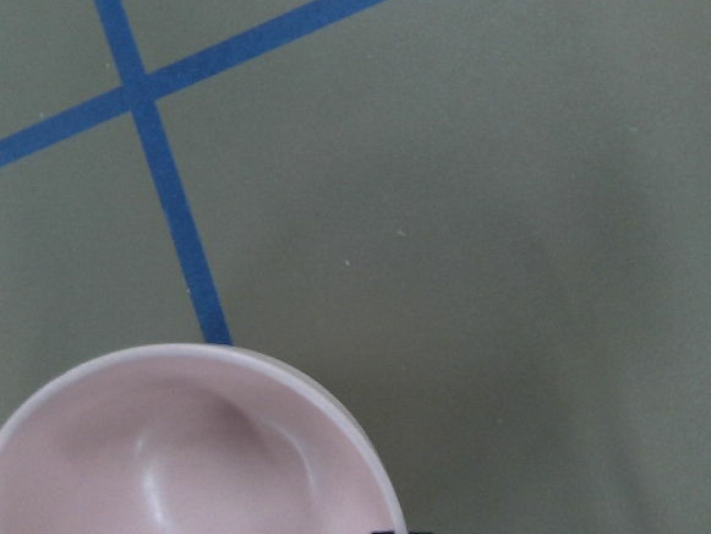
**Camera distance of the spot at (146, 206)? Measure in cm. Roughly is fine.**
21 centimetres

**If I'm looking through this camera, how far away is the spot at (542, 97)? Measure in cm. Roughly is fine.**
19 centimetres

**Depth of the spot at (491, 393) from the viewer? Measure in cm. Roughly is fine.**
19 centimetres

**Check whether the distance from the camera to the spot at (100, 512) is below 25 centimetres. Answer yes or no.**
Yes

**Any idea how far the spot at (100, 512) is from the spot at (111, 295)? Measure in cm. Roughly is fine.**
7 centimetres

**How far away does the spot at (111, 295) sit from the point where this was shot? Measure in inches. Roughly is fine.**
8 inches

